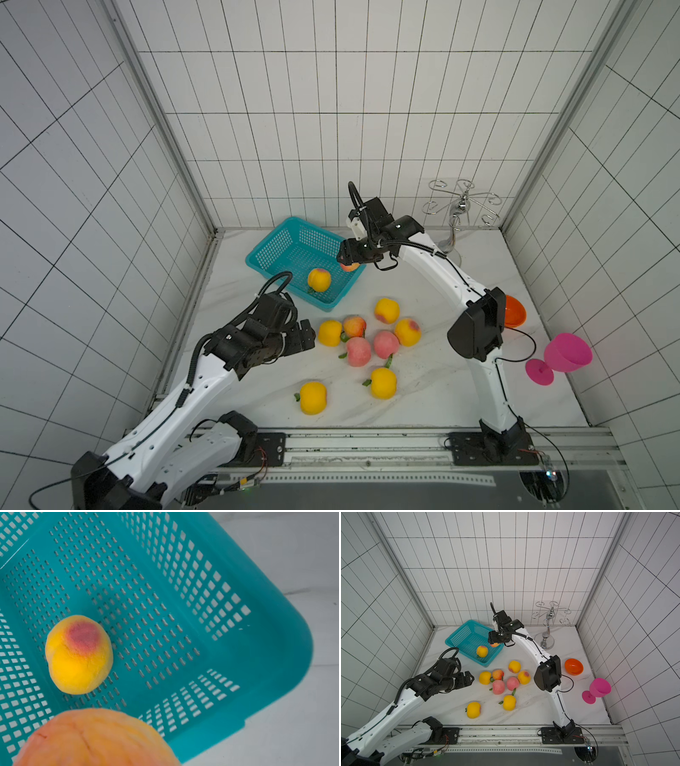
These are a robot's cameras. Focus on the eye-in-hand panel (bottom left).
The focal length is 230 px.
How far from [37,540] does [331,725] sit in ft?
1.289

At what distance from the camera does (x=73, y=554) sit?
0.299 meters

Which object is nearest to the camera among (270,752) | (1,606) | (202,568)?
(202,568)

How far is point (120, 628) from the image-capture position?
0.285m

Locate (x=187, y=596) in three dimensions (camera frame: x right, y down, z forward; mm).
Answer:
(15, -40, 257)

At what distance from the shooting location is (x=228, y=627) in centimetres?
23.3

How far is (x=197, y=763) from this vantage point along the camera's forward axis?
26.1cm

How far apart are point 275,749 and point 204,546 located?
19.3 cm

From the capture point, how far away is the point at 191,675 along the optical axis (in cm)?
27.0

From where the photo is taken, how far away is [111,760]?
6.4 centimetres

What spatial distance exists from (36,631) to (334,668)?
326 mm

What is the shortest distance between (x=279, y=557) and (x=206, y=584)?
0.353 ft

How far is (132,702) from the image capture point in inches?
10.63

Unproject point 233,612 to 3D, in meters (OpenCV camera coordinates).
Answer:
(0.046, -0.019, 0.208)

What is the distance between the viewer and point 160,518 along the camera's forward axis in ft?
0.724

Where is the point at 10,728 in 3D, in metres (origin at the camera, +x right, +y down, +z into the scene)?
(-0.159, 0.085, 0.199)

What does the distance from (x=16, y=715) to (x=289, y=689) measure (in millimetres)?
238

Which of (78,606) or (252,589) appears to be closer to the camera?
(252,589)

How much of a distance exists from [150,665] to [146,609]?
62 millimetres

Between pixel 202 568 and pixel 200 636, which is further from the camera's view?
pixel 200 636

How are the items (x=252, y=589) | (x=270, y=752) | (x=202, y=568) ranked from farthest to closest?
(x=270, y=752) > (x=202, y=568) > (x=252, y=589)

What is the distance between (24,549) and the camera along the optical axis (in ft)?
1.001
